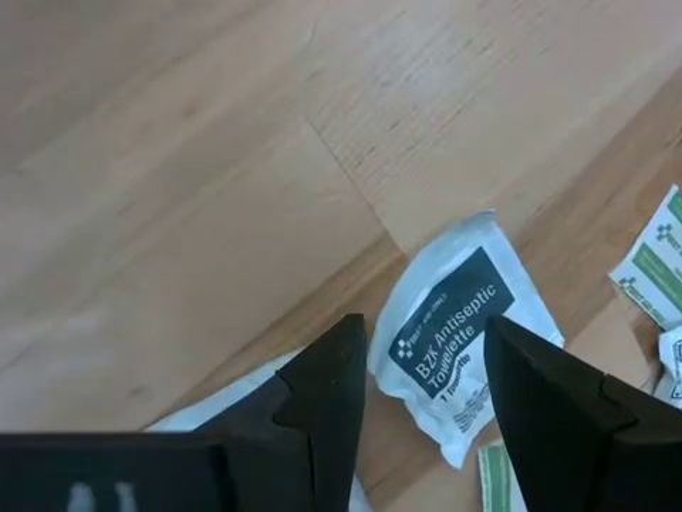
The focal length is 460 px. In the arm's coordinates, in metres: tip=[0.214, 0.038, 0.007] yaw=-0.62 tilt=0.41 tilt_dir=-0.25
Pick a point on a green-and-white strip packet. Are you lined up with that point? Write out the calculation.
Green-and-white strip packet: at (672, 278)
Where the gripper would land: (422, 332)
Offset right in the picture ≈ 0.088 m
Offset up in the picture ≈ 0.005 m
Picture right, in the arm's axes = (cos(yaw), sin(yaw)) = (cos(-0.62), sin(-0.62)) = (0.814, -0.581)
Picture up, in the arm's axes = (-sin(yaw), cos(yaw)) = (0.581, 0.814)
Move = offset right × picture right + offset up × picture up = 0.088 × (0.814, -0.581) + 0.005 × (0.581, 0.814) = (0.075, -0.047) m
Goal = tip + move = (0.214, 0.038) + (0.075, -0.047) = (0.289, -0.009) m
Distance to move = √(0.075² + (-0.047)²) = 0.089 m
Lined up (within 0.02 m)? 0.089 ≥ 0.02, so no
